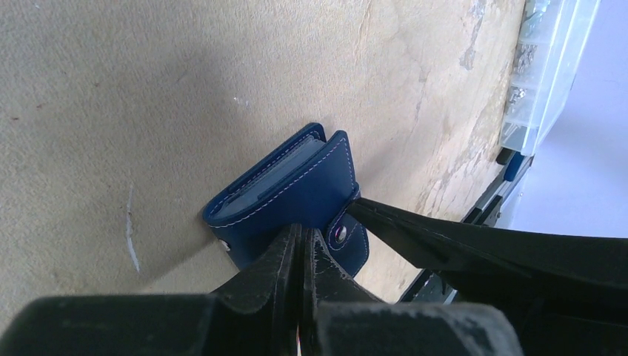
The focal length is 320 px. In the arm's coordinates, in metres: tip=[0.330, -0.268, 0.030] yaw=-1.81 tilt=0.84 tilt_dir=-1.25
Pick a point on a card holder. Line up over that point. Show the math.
Card holder: at (297, 188)
Going straight down, the gripper lands at: (272, 214)
Offset right in the image ≈ 0.000 m
Offset up in the image ≈ 0.023 m
Image right, in the arm's axes = (cos(yaw), sin(yaw)) = (cos(-1.81), sin(-1.81)) = (-0.237, -0.972)
Image up, in the arm's axes = (-sin(yaw), cos(yaw)) = (0.972, -0.237)
Move = offset right × image right + offset up × image up = 0.000 × (-0.237, -0.972) + 0.023 × (0.972, -0.237) = (0.022, -0.005) m
Goal = tip + move = (0.330, -0.268) + (0.022, -0.005) = (0.352, -0.273) m
Distance to move = √(0.022² + (-0.005)²) = 0.023 m
Already lined up (within 0.02 m)? 0.023 ≥ 0.02, so no
